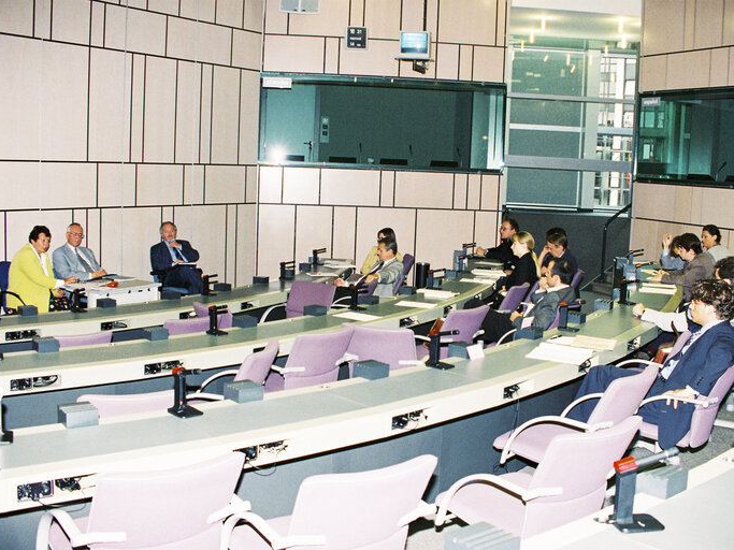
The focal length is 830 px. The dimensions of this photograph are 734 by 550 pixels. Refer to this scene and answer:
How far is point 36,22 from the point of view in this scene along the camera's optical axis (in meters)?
8.77

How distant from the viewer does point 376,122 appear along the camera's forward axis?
12.6m

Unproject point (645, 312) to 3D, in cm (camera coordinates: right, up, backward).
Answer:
(212, -28, -628)

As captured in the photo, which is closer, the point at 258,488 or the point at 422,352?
the point at 258,488

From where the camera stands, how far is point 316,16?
1193cm

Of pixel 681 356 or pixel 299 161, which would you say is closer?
pixel 681 356

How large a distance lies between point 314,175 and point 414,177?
60.3 inches

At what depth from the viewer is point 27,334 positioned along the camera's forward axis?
5410 mm

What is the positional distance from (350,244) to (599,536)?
1024 cm

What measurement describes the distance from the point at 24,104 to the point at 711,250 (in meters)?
7.57

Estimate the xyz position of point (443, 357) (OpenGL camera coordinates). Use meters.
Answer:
(0.57, -0.61, -6.17)

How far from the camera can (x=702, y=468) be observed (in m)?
2.91

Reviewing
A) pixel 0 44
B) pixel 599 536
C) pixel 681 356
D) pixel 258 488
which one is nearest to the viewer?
pixel 599 536

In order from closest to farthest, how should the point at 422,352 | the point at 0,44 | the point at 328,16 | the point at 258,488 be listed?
the point at 258,488 → the point at 422,352 → the point at 0,44 → the point at 328,16

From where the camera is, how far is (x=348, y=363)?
5.70 metres

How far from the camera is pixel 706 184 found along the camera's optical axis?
11.8 metres

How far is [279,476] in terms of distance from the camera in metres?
3.65

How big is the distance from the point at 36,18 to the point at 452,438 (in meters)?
6.90

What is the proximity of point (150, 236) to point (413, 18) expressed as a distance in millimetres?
5038

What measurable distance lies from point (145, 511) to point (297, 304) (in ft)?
16.5

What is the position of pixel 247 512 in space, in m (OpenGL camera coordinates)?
(-0.39, -0.78, -2.72)

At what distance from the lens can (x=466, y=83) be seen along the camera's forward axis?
1243cm

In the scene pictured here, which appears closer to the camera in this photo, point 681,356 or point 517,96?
point 681,356
